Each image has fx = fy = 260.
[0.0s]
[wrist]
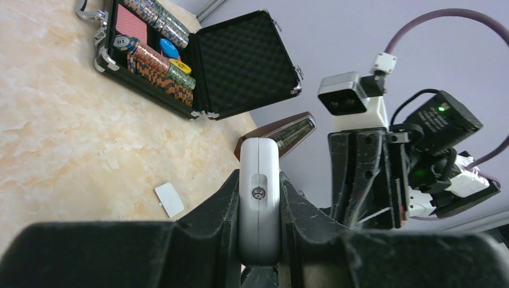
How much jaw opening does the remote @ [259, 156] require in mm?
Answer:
16 millimetres.
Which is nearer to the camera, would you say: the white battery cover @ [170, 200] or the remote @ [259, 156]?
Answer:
The remote.
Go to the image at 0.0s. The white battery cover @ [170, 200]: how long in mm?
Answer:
49 millimetres.
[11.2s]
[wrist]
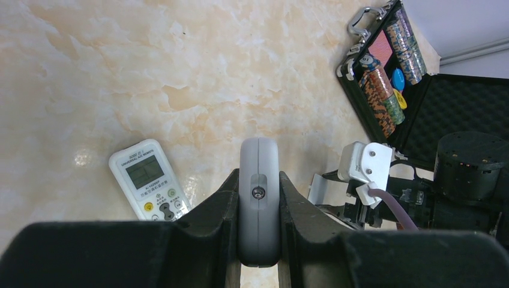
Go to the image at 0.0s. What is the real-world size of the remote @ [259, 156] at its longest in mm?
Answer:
52 millimetres.
